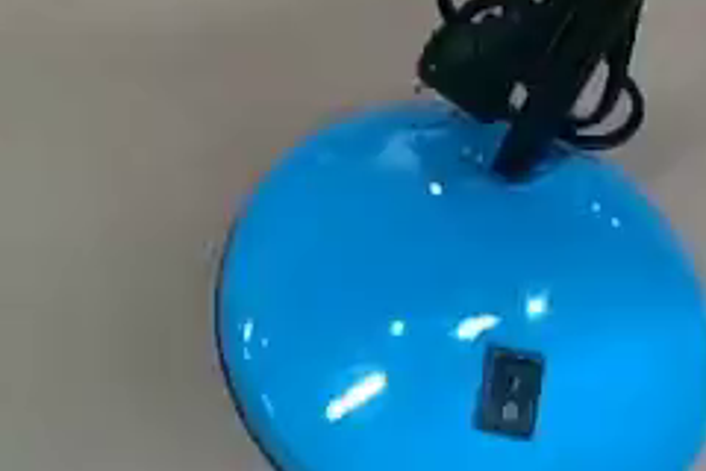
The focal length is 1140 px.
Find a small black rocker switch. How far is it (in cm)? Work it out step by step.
Location: (510, 392)
Opposite edges: (505, 433), (515, 349)
Size in the image = √((515 − 505)² + (433 − 349)²) = 85 px
Physical size ≈ 2.0 cm
Depth = focal length × physical size / size in the image = 1140 × 2.0 / 85 = 26.8 cm
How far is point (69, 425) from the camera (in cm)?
26.9
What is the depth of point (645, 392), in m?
0.31
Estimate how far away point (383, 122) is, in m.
0.32
